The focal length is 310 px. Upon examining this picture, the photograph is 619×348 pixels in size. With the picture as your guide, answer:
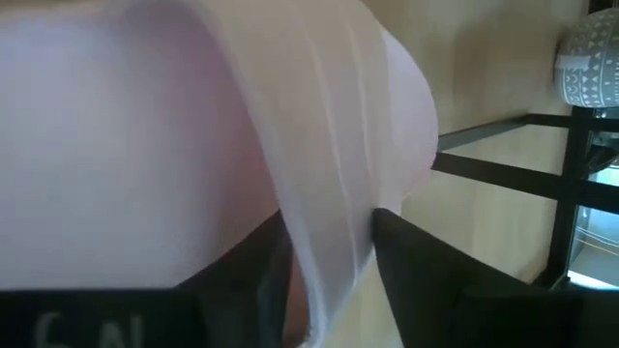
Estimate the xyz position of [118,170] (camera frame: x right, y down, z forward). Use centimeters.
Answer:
(-5.6, -0.1, 9.3)

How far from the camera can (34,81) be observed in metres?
0.08

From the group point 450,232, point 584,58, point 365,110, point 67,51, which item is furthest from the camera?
point 584,58

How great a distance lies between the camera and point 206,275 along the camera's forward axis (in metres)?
0.06

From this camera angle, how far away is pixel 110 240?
9.5cm

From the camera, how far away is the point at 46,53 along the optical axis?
77mm

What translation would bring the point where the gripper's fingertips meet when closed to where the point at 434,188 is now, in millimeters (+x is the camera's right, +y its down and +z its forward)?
(81, -7, 114)

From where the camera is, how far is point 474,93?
0.23 meters

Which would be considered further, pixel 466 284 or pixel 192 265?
pixel 192 265

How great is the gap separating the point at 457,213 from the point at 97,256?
0.24 m

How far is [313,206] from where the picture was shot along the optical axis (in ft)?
0.29

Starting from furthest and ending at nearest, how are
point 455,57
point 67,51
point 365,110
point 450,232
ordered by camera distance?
point 450,232
point 455,57
point 365,110
point 67,51

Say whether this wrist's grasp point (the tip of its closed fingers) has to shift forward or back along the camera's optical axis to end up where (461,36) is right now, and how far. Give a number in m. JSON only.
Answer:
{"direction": "forward", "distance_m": 0.098}

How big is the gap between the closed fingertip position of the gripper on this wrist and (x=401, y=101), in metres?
0.06

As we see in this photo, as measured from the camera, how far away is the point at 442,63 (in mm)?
200

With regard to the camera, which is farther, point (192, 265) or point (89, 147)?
point (192, 265)

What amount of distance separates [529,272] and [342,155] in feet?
1.49

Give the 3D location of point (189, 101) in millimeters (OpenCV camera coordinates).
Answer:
(-37, -22, 99)

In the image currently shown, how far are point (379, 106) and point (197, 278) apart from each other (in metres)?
0.08

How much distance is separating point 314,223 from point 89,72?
73 mm

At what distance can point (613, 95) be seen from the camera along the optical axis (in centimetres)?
31.3

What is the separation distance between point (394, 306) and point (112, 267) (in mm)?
87

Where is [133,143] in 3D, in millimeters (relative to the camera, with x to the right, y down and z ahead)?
(-52, -9, 93)

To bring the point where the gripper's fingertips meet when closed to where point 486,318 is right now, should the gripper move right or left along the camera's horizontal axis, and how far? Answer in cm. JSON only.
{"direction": "right", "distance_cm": 1.7}

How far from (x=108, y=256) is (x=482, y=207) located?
0.29 metres

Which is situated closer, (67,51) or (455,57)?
(67,51)

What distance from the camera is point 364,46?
0.10 meters
